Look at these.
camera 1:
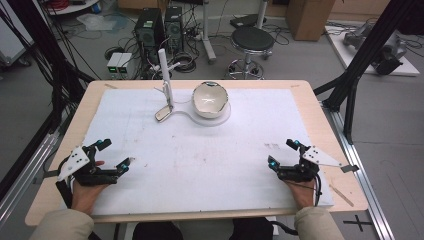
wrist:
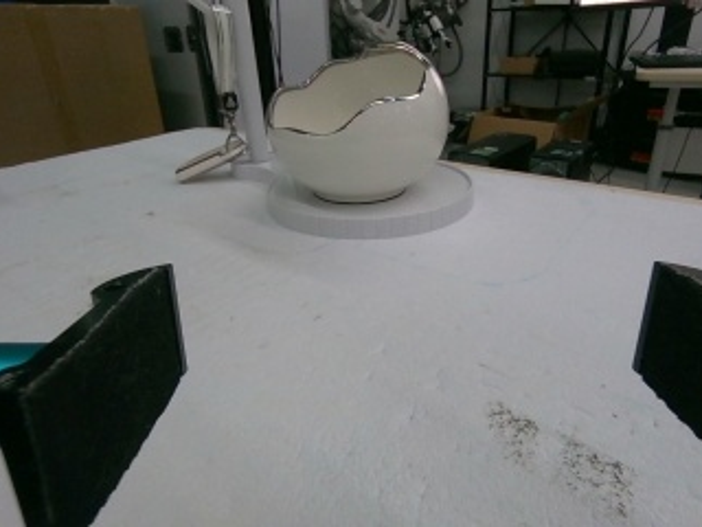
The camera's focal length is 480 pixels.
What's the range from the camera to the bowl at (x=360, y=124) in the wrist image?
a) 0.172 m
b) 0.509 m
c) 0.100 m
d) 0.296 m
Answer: d
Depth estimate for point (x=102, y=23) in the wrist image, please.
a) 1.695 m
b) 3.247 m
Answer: a
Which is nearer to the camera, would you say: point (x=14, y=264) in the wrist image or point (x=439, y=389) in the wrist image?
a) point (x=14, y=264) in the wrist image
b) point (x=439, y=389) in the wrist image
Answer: b
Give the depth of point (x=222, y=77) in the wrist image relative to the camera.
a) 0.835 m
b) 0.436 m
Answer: b
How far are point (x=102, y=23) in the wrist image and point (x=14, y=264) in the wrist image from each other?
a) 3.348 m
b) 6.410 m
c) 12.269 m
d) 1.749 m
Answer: d
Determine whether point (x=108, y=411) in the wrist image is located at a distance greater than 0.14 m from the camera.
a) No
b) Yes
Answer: a
